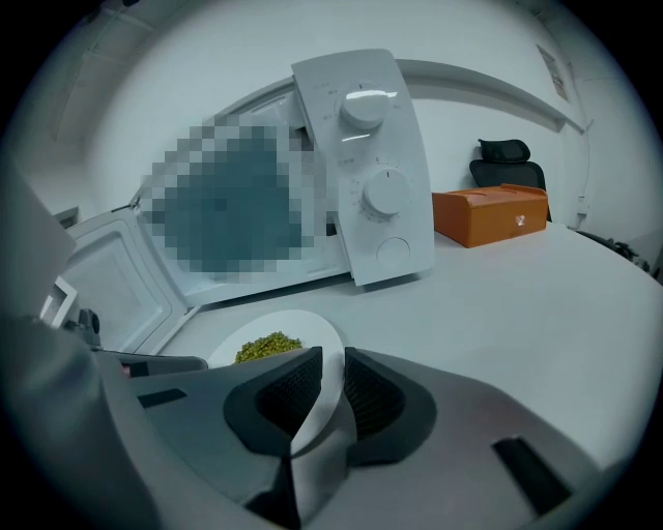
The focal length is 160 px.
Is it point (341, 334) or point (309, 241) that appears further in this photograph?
point (309, 241)

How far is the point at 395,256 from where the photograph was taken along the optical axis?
0.155 metres

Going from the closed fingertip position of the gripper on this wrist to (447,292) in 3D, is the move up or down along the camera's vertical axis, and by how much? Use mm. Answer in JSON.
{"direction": "up", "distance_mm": 27}

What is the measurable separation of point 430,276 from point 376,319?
0.304 feet

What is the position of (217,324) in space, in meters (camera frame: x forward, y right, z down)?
(0.210, -0.184, 0.090)

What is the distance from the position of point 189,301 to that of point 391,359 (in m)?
0.354

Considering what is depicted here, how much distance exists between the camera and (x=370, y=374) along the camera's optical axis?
0.248 feet

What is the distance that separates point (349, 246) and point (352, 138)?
3.89 inches

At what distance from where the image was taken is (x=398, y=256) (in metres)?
0.155

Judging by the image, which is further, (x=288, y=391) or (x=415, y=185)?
(x=415, y=185)

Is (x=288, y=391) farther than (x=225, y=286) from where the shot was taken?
No

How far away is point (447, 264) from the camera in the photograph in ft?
0.604

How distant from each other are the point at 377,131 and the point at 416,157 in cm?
4.1

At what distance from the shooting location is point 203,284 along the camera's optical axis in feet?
0.822

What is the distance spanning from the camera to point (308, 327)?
140 millimetres

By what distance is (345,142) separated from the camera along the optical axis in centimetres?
11.0

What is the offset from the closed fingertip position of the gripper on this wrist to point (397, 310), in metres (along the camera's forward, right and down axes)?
(0.042, 0.073, -0.011)

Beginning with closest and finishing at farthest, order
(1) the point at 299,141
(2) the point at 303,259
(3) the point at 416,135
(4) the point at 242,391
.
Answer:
(4) the point at 242,391
(3) the point at 416,135
(1) the point at 299,141
(2) the point at 303,259

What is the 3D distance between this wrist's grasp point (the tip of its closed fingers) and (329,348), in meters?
0.022

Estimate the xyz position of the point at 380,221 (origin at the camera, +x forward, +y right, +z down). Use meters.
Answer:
(0.139, 0.046, -0.045)

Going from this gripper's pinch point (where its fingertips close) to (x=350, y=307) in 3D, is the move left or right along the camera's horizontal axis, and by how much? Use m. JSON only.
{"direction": "right", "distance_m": 0.028}

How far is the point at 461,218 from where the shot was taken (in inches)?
7.96

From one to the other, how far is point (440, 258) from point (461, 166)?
3.111 ft

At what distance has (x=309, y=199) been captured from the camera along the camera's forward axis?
0.164 meters

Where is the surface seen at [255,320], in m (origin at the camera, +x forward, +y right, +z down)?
(0.156, -0.083, 0.057)

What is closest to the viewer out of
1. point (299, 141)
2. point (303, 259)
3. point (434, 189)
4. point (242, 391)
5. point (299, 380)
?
point (242, 391)

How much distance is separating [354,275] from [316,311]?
0.063m
